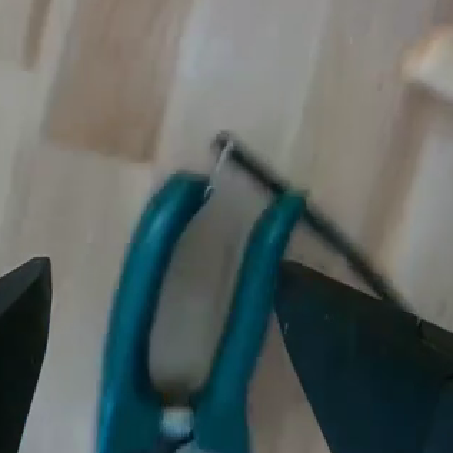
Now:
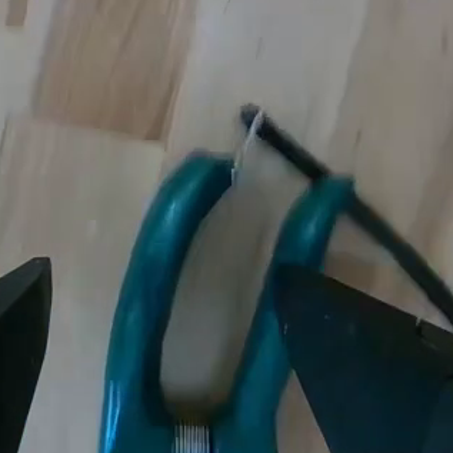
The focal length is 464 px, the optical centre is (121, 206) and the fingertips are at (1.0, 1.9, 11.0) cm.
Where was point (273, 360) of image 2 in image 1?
[243, 348]
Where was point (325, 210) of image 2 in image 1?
[285, 220]
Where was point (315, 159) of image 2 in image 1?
[277, 177]
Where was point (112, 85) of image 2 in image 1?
[110, 112]
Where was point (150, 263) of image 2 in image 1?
[139, 267]
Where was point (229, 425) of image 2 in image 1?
[207, 405]
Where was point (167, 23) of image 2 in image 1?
[156, 63]
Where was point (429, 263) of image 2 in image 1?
[376, 263]
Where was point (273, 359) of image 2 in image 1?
[243, 347]
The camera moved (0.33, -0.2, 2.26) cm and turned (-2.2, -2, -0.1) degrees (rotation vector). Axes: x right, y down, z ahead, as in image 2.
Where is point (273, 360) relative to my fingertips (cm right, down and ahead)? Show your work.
Same point in image 1: (243, 348)
Lens distortion: small
Without the rotation = (243, 348) rotated by (2.2, 2, 0.1) degrees = (259, 330)
Shift in y = 330 − 360 = -30 px
Pixels from centre = 330 − 206 = 124 px
Depth = (focal length × move down − pixels from centre × move ahead) ÷ shift = (464 × (-0.2) − 124 × 2.26) ÷ (-30) = (-92.8 − 280.24) ÷ (-30) = -373.04 ÷ (-30) = 12.4 cm
Right of the camera = (x − centre x) × depth ÷ focal length = (273 − 121) × 12.4 ÷ 464 = 4.1 cm
Down from the camera = (y − centre y) × depth ÷ focal length = (360 − 206) × 12.4 ÷ 464 = 4.1 cm
Offset = (right, down, depth) − fingertips = (4.1, 4.1, 12.4) − (1.0, 1.9, 11.0) = (3.1, 2.2, 1.4) cm
Between the fingers? no
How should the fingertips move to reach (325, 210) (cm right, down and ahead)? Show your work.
Same point in image 1: (285, 220)
Lens distortion: small
Without the rotation = (285, 220) rotated by (2.2, 2, 0.1) degrees = (303, 203)
Shift in x = 303 − 325 = -22 px
Pixels from centre = 303 − 121 = 182 px
Depth = (focal length × move right − pixels from centre × move ahead) ÷ shift = (464 × 0.33 − 182 × 2.26) ÷ (-22) = (153.12 − 411.32) ÷ (-22) = -258.2 ÷ (-22) = 11.7 cm
Right of the camera = (x − centre x) × depth ÷ focal length = (325 − 121) × 11.7 ÷ 464 = 5.1 cm
Down from the camera = (y − centre y) × depth ÷ focal length = (210 − 206) × 11.7 ÷ 464 = 0.1 cm
Offset = (right, down, depth) − fingertips = (5.1, 0.1, 11.7) − (1.0, 1.9, 11.0) = (4.1, -1.8, 0.7) cm
Between the fingers? maybe
